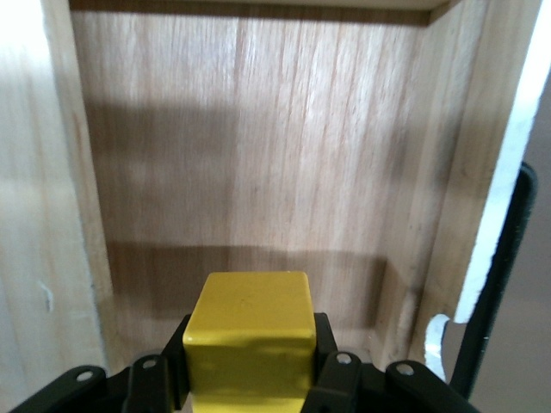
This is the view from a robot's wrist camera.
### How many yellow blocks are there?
There is one yellow block.

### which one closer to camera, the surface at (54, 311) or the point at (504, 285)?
The surface at (54, 311) is nearer the lens.

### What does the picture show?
A black gripper holds a yellow block in front of an open, box-like wooden compartment.

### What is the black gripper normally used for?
It is used for grasping and holding objects.

